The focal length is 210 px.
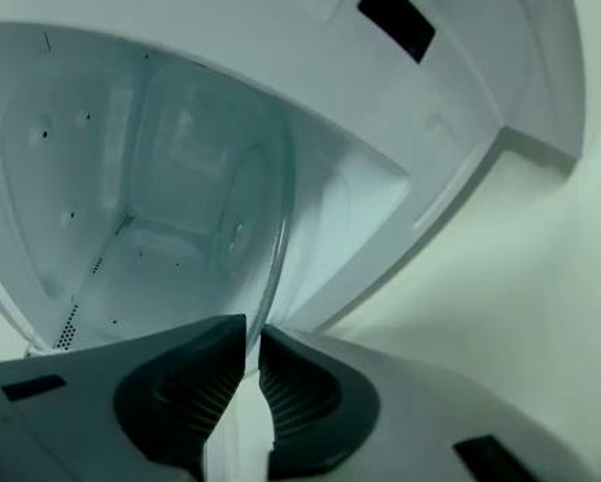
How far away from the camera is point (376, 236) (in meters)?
0.083

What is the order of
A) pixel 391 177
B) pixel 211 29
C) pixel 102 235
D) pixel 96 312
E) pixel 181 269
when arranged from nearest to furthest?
pixel 211 29 < pixel 391 177 < pixel 96 312 < pixel 102 235 < pixel 181 269

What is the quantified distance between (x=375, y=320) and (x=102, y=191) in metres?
0.342

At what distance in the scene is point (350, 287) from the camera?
0.353 ft

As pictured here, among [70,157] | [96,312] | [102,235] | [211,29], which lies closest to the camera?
[211,29]

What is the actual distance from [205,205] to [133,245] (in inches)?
5.55

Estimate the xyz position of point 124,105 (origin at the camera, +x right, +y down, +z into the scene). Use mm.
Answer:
(-202, -159, 157)

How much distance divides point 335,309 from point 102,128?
0.293 m

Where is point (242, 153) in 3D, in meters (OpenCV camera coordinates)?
(-0.081, -0.126, 0.272)

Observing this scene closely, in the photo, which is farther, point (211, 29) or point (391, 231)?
point (391, 231)

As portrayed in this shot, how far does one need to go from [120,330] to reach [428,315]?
302mm

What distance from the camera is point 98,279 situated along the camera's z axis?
0.660ft

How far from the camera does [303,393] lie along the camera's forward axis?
7.8cm

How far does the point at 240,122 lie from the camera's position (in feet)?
0.799

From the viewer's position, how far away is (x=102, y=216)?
0.217 meters

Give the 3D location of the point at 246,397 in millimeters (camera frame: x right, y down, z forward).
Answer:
(-53, 180, 206)

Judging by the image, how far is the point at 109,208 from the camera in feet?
0.754

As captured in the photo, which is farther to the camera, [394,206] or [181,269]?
[181,269]

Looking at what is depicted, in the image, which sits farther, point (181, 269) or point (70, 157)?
point (181, 269)

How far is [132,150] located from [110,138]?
4.7 cm

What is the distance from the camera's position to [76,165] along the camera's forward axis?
0.425 ft

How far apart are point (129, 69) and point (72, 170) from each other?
0.420ft

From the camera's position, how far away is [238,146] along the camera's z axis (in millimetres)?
265
